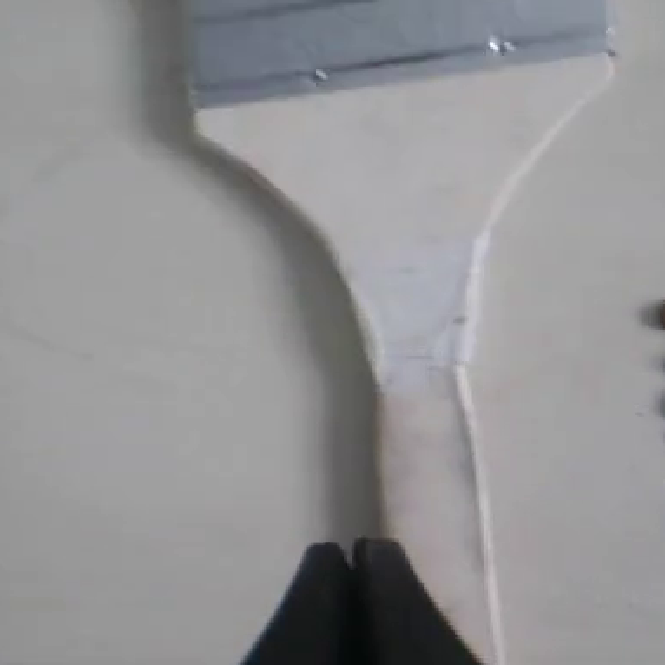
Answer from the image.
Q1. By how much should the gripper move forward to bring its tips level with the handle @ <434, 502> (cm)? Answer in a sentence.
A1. In the pointing direction, the distance still to close between the jaws and the handle @ <434, 502> is 7.4 centimetres.

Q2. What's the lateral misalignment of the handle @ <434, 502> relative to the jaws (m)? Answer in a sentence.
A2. Measured sideways from the fingers, the position of the handle @ <434, 502> is 0.020 metres right.

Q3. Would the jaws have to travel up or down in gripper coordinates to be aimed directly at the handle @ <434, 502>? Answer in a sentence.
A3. In the tool frame, pointing straight at the handle @ <434, 502> requires the gripper to move down.

